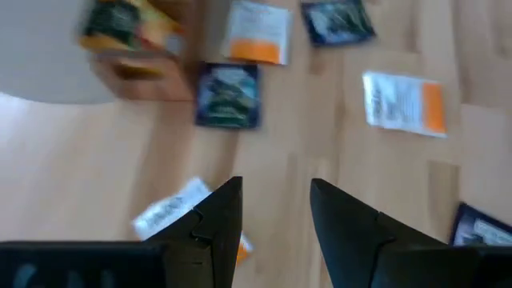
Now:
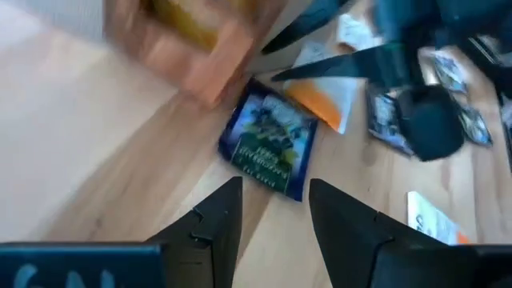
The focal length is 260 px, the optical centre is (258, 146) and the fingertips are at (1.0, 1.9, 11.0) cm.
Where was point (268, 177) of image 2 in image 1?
[232, 122]
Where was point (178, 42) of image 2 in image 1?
[147, 82]
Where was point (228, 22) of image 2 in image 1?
[159, 62]
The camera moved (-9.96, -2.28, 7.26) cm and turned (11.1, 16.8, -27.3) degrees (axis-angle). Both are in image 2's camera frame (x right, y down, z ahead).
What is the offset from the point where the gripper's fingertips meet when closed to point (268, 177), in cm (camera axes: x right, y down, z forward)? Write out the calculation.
In image 1: (232, 122)
Lens distortion: small
Without the rotation = (232, 122) rotated by (-11.1, -16.8, 27.3) degrees = (156, 142)
Parallax in x = 156 - 268 = -112 px
Pixels from centre = 156 - 258 = -102 px
Depth = (focal length · move right - pixels from centre · move ahead) / parallax = (260 · (-9.96) - (-102) · 7.26) / (-112) = (-2589.6 - (-740.52)) / (-112) = -1849.08 / (-112) = 16.5 cm
Right of the camera = (x - centre x) · depth / focal length = (268 - 258) · 16.5 / 260 = 0.6 cm
Down from the camera = (y - centre y) · depth / focal length = (177 - 146) · 16.5 / 260 = 2.0 cm
From the fingertips = (right, down, depth) - fingertips = (0.6, 2.0, 16.5) - (1.0, 1.9, 11.0) = (-0.4, 0.1, 5.5) cm
Would closing now pinch that exact spot? no
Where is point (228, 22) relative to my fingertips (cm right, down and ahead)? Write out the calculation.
In image 1: (159, 62)
Lens distortion: small
Without the rotation = (159, 62) rotated by (-11.1, -16.8, 27.3) degrees = (116, 49)
Parallax in x = 116 - 228 = -112 px
Pixels from centre = 116 - 258 = -142 px
Depth = (focal length · move right - pixels from centre · move ahead) / parallax = (260 · (-9.96) - (-142) · 7.26) / (-112) = (-2589.6 - (-1030.92)) / (-112) = -1558.68 / (-112) = 13.9 cm
Right of the camera = (x - centre x) · depth / focal length = (228 - 258) · 13.9 / 260 = -1.6 cm
Down from the camera = (y - centre y) · depth / focal length = (22 - 146) · 13.9 / 260 = -6.6 cm
From the fingertips = (right, down, depth) - fingertips = (-1.6, -6.6, 13.9) - (1.0, 1.9, 11.0) = (-2.6, -8.5, 2.9) cm
Would closing now pinch that exact spot? no
